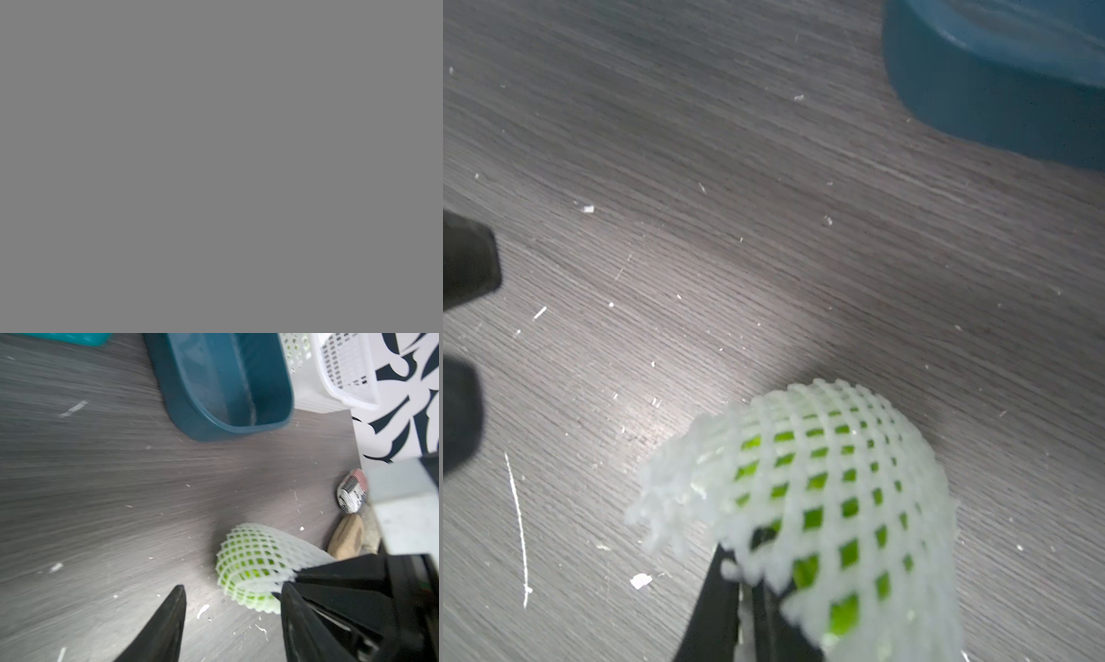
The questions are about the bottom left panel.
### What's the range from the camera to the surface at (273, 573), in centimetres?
That's 15.0 cm.

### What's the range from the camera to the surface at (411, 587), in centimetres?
That's 9.5 cm.

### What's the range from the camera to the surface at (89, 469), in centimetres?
That's 15.8 cm.

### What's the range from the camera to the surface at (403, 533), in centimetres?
That's 6.8 cm.

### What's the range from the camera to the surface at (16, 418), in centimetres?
That's 13.7 cm.

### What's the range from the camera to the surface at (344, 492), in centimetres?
That's 39.2 cm.

